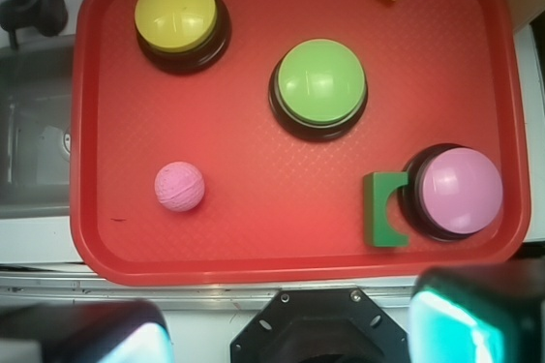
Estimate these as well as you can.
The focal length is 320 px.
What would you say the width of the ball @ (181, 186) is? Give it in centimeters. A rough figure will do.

4

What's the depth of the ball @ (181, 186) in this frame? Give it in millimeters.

262

